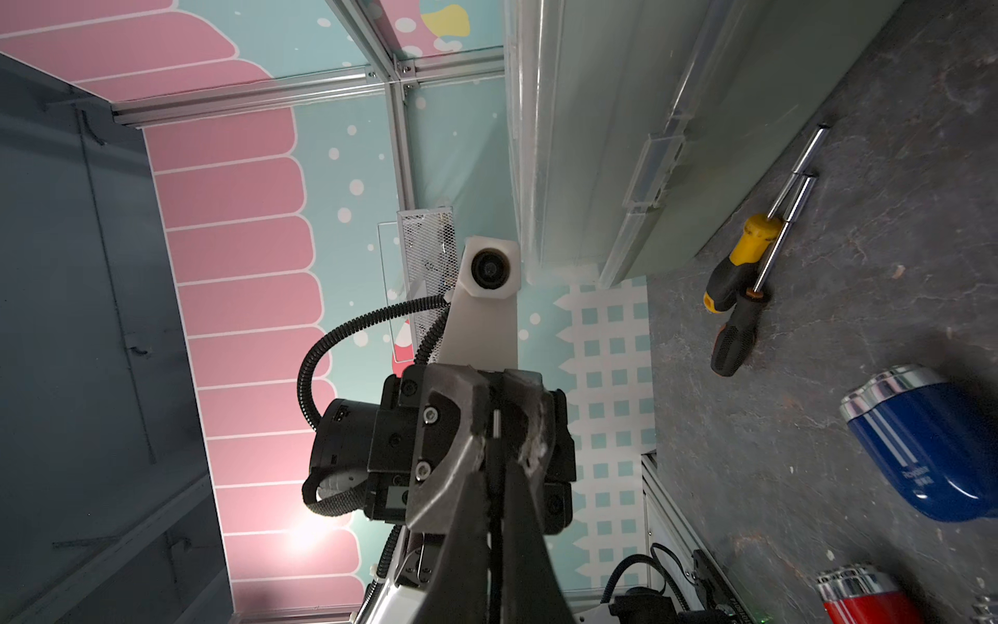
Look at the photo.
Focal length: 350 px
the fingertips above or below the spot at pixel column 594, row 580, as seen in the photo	above
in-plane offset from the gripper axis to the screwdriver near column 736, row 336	24.0cm right; 9.4cm down
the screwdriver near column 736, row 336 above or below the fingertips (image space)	above
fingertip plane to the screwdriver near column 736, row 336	23.4cm
